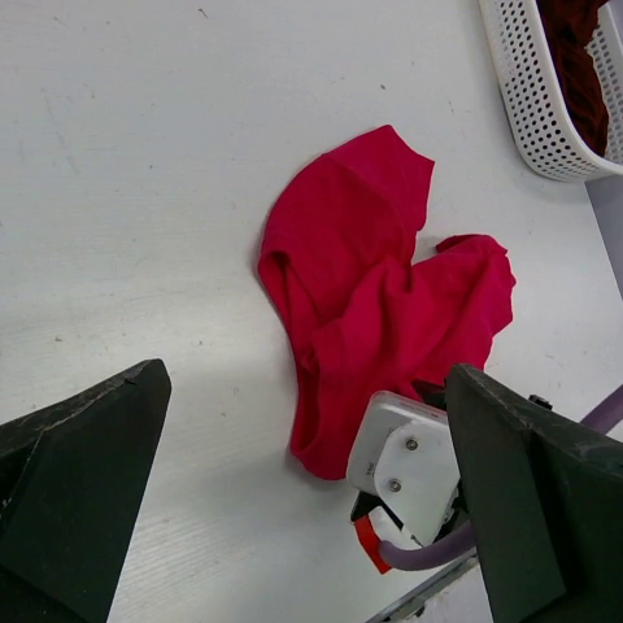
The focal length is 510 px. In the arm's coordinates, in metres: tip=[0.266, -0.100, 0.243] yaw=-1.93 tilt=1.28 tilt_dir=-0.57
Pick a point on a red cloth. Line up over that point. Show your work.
Red cloth: pixel (374, 323)
Where the gripper would land: (115, 434)
Offset right in the image ≈ 0.180 m
Offset up in the image ≈ 0.095 m
Image right, in the arm's axes = (cos(yaw), sin(yaw)) = (cos(-1.93), sin(-1.93)) = (-0.352, -0.936)
Image up, in the arm's axes = (-sin(yaw), cos(yaw)) = (0.936, -0.352)
Move = offset right × image right + offset up × image up = 0.180 × (-0.352, -0.936) + 0.095 × (0.936, -0.352) = (0.026, -0.202) m
Target = tip + move = (0.266, -0.100) + (0.026, -0.202) = (0.292, -0.302) m
Distance to move = √(0.026² + (-0.202)²) = 0.204 m
Already lined up (within 0.02 m)? 0.204 ≥ 0.02, so no
